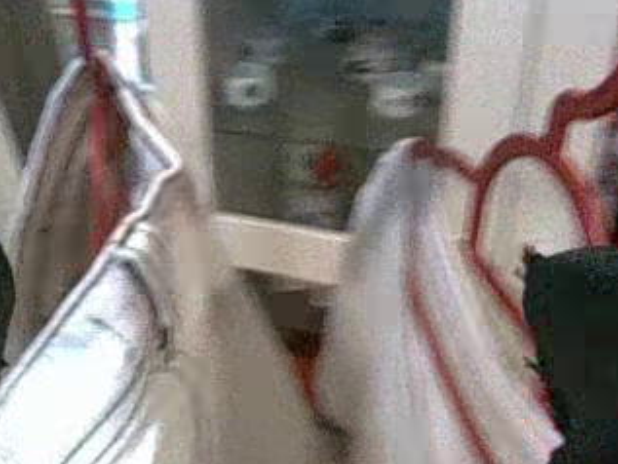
Depth-wise, the spot at (507, 22) exceeds the spot at (579, 342) by 53.8 cm.
From the camera's viewpoint, the closer of the spot at (568, 4) and the spot at (615, 82) is the spot at (615, 82).
Of the spot at (404, 149) and the spot at (330, 43), nearest the camera position is the spot at (404, 149).
The actual distance between the spot at (108, 410) and the spot at (330, 43) is close to 71.8 cm.
The spot at (108, 410) sits 20.3 cm from the camera.
Straight-line distance, the spot at (507, 22) to the spot at (579, 342): 58.1 cm.
The segment joining the spot at (615, 82) and the spot at (404, 149) has a length of 13.7 cm.
